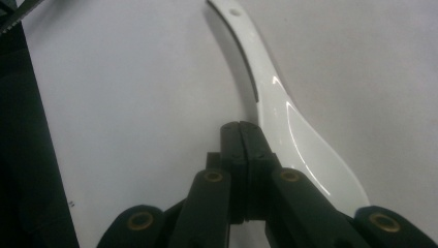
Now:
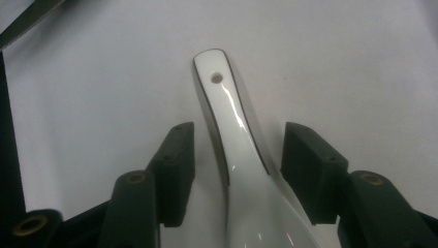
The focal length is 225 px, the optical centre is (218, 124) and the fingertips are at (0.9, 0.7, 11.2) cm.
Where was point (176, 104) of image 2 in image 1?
[190, 53]
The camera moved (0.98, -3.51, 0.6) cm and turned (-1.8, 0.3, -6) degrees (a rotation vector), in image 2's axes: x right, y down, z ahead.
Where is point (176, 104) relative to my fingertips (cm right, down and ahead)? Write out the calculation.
In image 1: (190, 53)
Lens distortion: small
With the camera's turn undone = (190, 53) rotated by (1.8, -0.3, 6) degrees = (197, 42)
Parallax in y = 42 - 104 = -62 px
Pixels from centre = 42 - 124 = -82 px
Depth = (focal length * move down - pixels from centre * move ahead) / parallax = (225 * (-3.51) - (-82) * 0.6) / (-62) = (-789.75 - (-49.2)) / (-62) = -740.55 / (-62) = 11.9 cm
Right of the camera = (x - centre x) * depth / focal length = (176 - 218) * 11.9 / 225 = -2.2 cm
Down from the camera = (y - centre y) * depth / focal length = (104 - 124) * 11.9 / 225 = -1.1 cm
From the fingertips = (right, down, depth) - fingertips = (-2.2, -1.1, 11.9) - (0.9, 0.7, 11.2) = (-3.1, -1.8, 0.7) cm
Between the fingers? maybe
